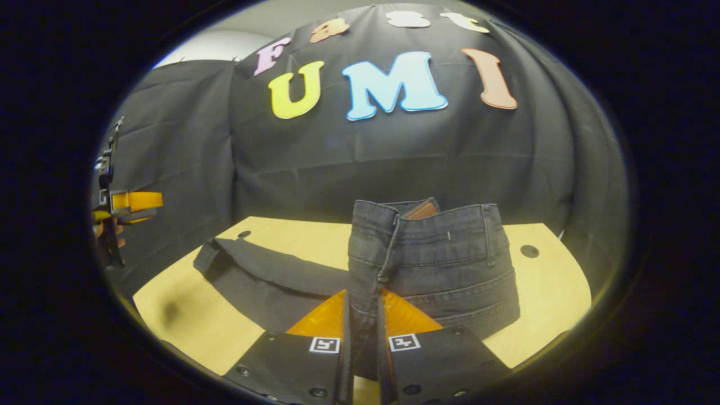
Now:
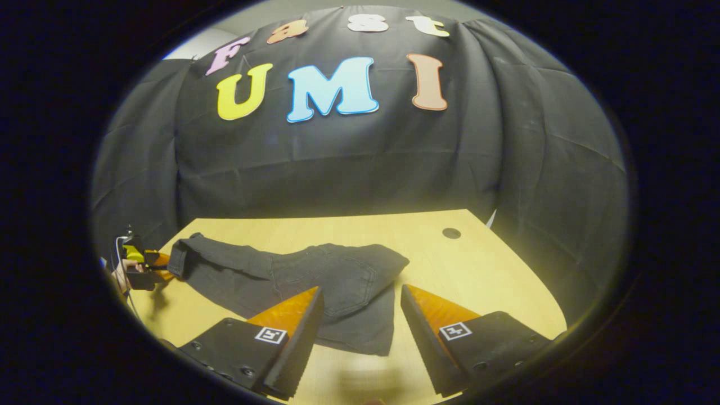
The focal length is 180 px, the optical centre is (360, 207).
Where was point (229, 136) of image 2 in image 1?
[287, 135]
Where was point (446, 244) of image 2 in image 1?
[524, 264]
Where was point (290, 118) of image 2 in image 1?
[351, 116]
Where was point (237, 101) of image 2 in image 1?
[292, 99]
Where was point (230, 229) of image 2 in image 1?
[282, 230]
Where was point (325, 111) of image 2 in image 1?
[388, 108]
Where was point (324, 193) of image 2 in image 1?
[391, 198]
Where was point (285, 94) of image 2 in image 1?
[342, 91]
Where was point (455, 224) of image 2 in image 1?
[534, 241]
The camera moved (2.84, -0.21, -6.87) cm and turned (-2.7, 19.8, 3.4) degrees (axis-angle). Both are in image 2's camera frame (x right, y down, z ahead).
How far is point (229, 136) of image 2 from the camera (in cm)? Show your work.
Match in image 1: (287, 135)
Lens distortion: too large to triangulate
Depth by eye ≈ 58.9 cm
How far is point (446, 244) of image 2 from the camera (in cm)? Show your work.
Match in image 1: (524, 264)
Lens distortion: too large to triangulate
Depth by eye ≈ 39.9 cm
